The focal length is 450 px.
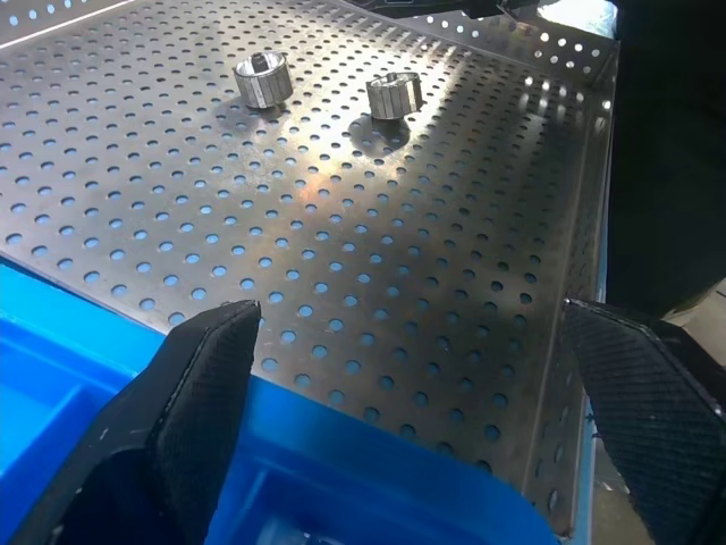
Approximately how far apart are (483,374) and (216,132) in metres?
0.218

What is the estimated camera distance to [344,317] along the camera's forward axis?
202 mm

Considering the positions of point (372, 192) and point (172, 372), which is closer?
point (172, 372)

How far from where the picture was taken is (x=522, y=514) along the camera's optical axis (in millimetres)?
92

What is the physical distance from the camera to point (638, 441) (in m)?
0.075

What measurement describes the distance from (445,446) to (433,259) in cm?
9.8

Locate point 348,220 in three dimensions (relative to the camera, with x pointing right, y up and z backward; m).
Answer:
(-0.008, 0.030, -0.244)

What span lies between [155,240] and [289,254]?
0.216ft

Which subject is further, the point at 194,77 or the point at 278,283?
the point at 194,77

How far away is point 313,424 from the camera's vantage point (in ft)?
0.325

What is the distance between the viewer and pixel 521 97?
36.9 cm

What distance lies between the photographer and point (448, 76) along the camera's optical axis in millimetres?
376

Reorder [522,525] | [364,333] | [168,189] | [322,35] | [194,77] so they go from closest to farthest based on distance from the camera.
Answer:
[522,525] < [364,333] < [168,189] < [194,77] < [322,35]

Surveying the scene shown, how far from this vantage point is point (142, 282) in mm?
201

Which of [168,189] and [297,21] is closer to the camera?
[168,189]

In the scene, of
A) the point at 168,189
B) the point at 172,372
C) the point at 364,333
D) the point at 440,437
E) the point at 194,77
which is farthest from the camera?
the point at 194,77

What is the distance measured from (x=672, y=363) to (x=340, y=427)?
0.212 ft

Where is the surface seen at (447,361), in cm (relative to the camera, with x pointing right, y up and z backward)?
(3.6, -3.7, -19.3)

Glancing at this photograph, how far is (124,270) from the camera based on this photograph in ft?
0.668

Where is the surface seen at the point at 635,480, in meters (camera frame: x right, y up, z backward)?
(0.047, -0.035, -0.075)

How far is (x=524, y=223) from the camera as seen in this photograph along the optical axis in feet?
0.857

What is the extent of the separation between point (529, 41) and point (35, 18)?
16.17 inches

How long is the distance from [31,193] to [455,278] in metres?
0.224
